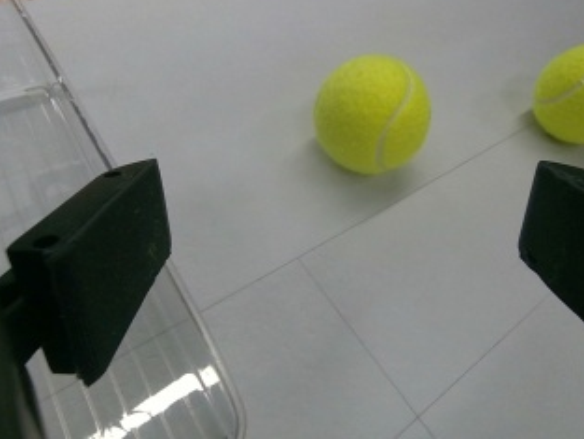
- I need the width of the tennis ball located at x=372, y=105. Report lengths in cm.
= 6.1
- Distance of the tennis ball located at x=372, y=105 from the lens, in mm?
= 202
